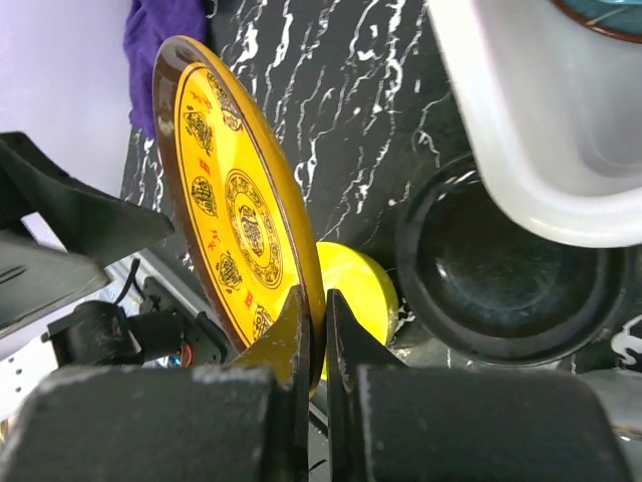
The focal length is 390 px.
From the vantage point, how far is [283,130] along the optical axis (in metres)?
0.409

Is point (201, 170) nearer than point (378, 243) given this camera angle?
Yes

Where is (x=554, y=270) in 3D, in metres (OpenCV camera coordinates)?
(0.153, 0.017, 0.260)

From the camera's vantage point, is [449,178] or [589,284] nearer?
[589,284]

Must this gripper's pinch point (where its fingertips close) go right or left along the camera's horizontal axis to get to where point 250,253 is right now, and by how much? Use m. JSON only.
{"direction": "left", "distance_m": 0.035}

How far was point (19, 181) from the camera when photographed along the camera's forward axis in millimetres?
233

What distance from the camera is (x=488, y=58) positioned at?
0.546ft

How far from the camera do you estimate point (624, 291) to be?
237 mm

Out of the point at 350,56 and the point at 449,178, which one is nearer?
the point at 449,178

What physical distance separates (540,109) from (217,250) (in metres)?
0.184

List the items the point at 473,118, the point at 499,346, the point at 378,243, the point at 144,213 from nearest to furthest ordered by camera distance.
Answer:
the point at 473,118 → the point at 144,213 → the point at 499,346 → the point at 378,243

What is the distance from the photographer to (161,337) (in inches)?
19.48

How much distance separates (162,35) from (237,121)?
44.2cm

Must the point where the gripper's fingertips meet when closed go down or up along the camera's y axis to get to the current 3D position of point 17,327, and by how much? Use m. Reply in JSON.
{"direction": "down", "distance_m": 0.021}

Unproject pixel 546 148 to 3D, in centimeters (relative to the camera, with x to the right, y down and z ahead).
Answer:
(10.1, -4.4, 17.8)

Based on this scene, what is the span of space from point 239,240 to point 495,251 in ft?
0.614

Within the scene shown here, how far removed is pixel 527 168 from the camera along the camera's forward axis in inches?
6.21

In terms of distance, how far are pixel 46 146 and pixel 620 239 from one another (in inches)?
28.09

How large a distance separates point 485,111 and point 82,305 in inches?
18.39

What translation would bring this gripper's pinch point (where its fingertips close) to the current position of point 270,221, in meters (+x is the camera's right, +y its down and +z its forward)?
(-0.021, -0.029, 0.014)

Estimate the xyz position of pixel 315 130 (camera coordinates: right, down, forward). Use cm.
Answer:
(-0.9, -11.2, 38.2)

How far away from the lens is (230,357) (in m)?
0.080

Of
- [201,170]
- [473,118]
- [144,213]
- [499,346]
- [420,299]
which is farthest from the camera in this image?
[420,299]

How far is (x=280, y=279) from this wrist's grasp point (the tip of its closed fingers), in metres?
0.029

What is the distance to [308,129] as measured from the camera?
0.388 metres

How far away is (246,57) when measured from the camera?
0.440 meters

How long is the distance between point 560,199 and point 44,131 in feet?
2.256
